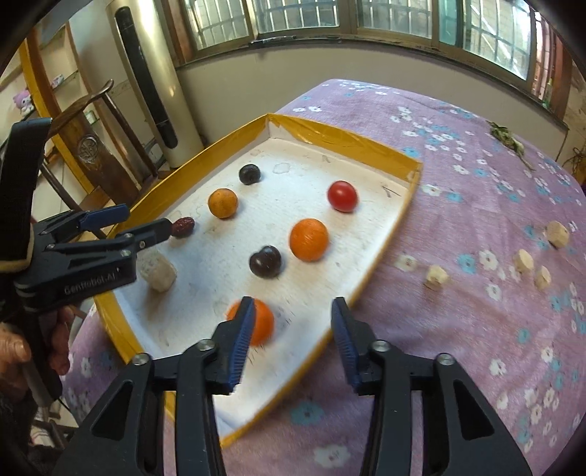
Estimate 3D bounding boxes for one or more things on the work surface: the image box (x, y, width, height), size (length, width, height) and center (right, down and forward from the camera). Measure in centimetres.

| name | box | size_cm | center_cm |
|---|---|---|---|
| small wooden block | [424, 265, 25, 25] | [1.9, 1.5, 1.7] | [12.1, 3.4, 16.2] |

